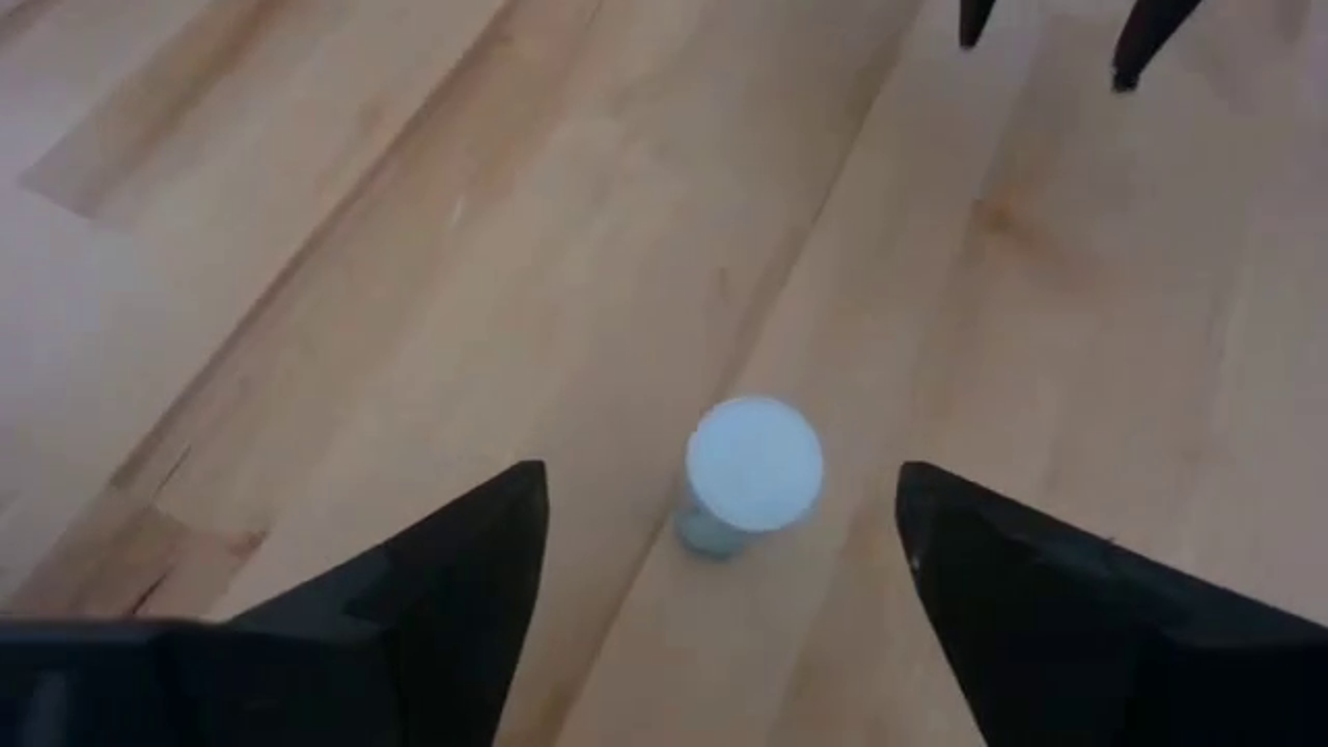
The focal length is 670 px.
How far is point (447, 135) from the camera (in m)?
0.234
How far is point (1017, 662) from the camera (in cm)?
7.6
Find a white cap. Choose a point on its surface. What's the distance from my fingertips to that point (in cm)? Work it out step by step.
Where the fingertips would meet: at (730, 497), depth: about 11.0 cm
White cap: at (754, 445), depth: about 14.1 cm
Ahead = object depth - fingertip depth = 14.1 - 11.0 = 3.1 cm
Right of the fingertips: about 0.8 cm
Down from the fingertips: about -0.5 cm
Total distance = sqrt(ahead^2 + right^2 + down^2) = sqrt(3.1^2 + 0.8^2 + (-0.5)^2) = 3.2 cm
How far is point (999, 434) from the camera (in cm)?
21.2
